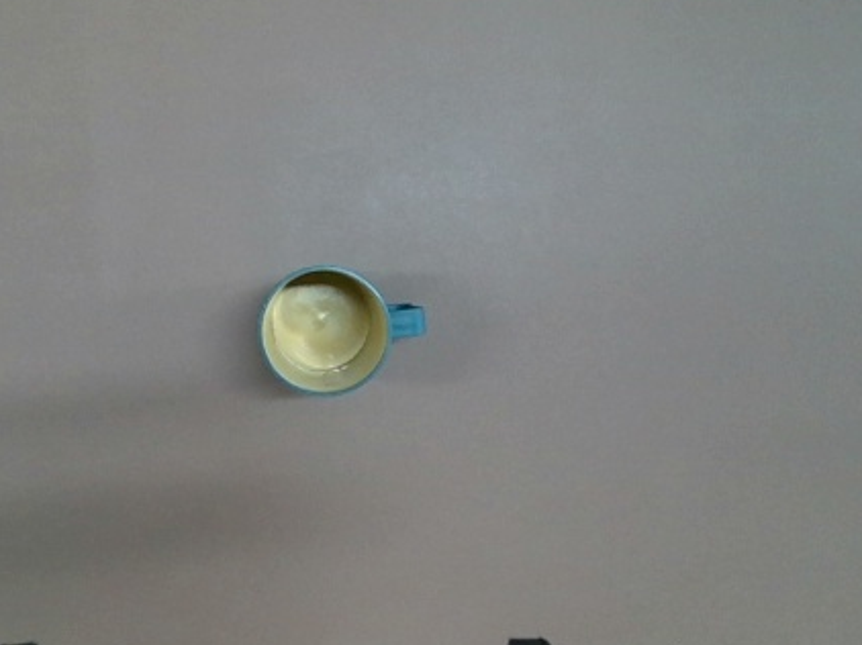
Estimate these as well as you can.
[request] Is the cup at x=329, y=329 small enough across to fit a 7 centimeters opening? True or false?
[reply] false
[request] Give me the depth of the cup at x=329, y=329. Roughly is fine.
[reply] approx. 57 centimeters
